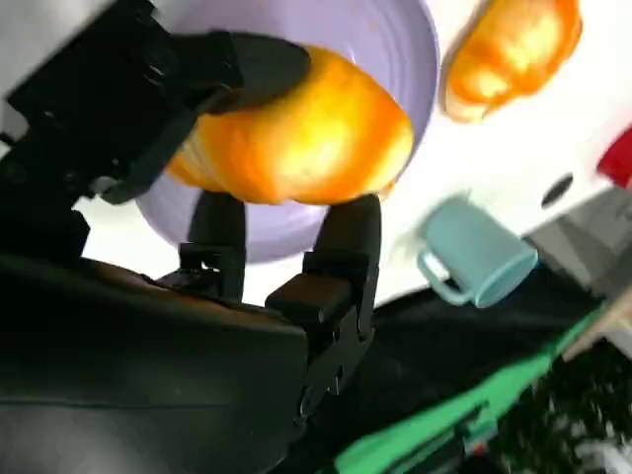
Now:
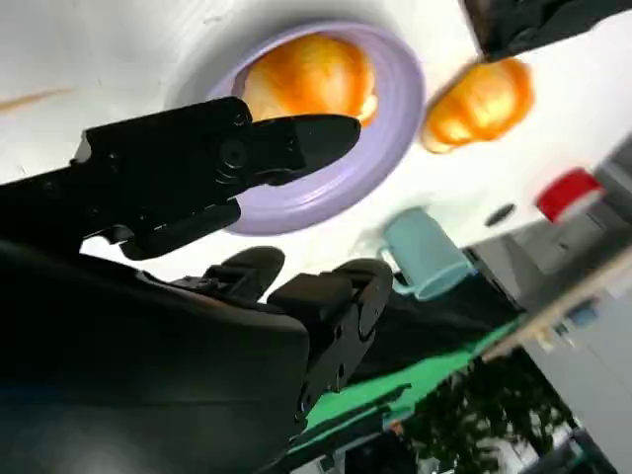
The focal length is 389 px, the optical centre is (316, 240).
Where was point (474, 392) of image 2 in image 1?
[560, 393]
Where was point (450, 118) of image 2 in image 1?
[476, 70]
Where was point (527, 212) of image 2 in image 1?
[589, 182]
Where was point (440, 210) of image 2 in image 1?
[486, 196]
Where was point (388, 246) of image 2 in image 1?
[430, 248]
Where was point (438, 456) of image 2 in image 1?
[534, 469]
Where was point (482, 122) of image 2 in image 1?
[520, 66]
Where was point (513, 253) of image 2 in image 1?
[573, 236]
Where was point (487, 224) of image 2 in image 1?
[543, 203]
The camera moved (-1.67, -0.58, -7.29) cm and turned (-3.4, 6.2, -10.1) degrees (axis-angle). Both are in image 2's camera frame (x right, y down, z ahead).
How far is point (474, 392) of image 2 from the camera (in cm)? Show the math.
Match in image 1: (560, 393)
Lens distortion: small
Corrected for the turn = (560, 393) rotated by (3.4, -6.2, 10.1) degrees = (475, 393)
Disparity in x = 475 - 474 = 1 px, too small to triangulate
Depth by eye ≈ 378.3 cm
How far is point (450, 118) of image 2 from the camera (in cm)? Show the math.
Match in image 1: (476, 70)
Lens distortion: small
Corrected for the turn = (476, 70) rotated by (3.4, -6.2, 10.1) degrees = (461, 77)
Disparity in y = 77 - 118 = -41 px
Pixels from centre = 77 - 240 = -163 px
Depth = (focal length · move down - pixels from centre · move ahead) / disparity = (389 · (-0.58) - (-163) · (-7.29)) / (-41) = (-225.62 - 1188.27) / (-41) = -1413.89 / (-41) = 34.5 cm
